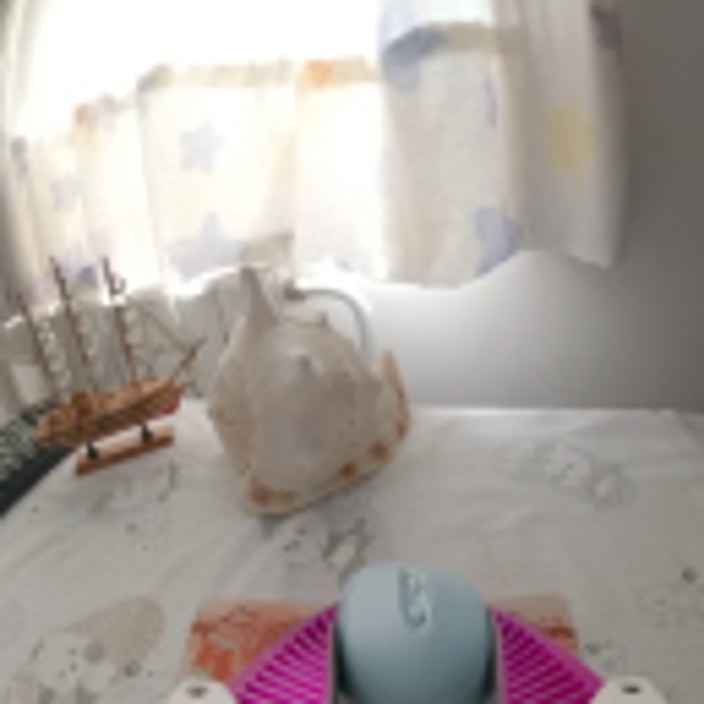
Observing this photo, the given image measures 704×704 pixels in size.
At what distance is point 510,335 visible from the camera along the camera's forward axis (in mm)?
695

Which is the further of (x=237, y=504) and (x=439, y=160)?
(x=439, y=160)

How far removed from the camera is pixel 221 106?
0.62 meters

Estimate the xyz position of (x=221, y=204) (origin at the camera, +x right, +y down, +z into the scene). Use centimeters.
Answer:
(-20.2, -22.7, 68.5)

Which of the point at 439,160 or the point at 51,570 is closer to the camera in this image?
the point at 51,570

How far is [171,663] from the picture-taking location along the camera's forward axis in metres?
0.26

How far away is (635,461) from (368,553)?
0.27 metres

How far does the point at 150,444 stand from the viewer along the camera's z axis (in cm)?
49.4

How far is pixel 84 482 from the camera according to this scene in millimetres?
452

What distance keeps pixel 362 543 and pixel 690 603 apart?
0.26 meters

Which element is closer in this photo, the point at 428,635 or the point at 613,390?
the point at 428,635

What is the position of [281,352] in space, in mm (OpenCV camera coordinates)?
(-56, -1, 377)

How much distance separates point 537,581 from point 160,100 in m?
0.73

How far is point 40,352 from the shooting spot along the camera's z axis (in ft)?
1.32

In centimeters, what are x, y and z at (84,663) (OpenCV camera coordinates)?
(-20.9, 21.1, 25.0)

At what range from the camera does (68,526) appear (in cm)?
38.9

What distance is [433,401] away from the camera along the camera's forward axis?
769 millimetres

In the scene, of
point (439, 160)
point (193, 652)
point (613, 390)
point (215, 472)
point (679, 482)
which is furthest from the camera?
point (613, 390)

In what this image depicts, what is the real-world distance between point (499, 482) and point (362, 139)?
428 millimetres

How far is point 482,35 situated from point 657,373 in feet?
1.85

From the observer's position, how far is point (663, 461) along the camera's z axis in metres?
0.38

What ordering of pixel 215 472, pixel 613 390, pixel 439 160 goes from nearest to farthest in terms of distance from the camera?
pixel 215 472, pixel 439 160, pixel 613 390

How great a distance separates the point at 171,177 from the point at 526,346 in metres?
0.59
